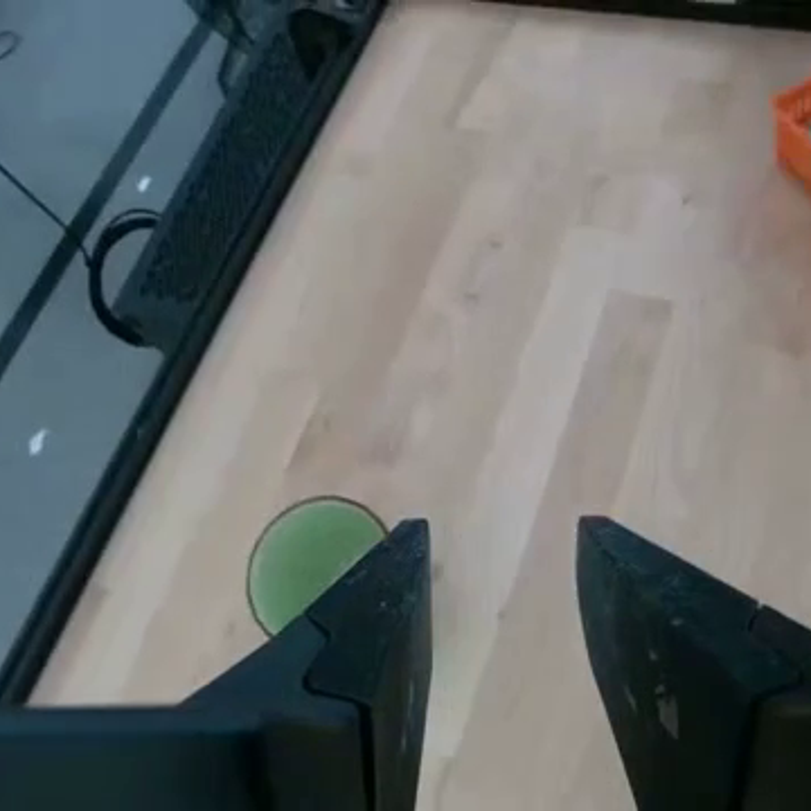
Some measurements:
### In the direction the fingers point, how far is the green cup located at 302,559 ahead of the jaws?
28.0 cm.

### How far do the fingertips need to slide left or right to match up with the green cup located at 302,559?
8.8 cm to the left.

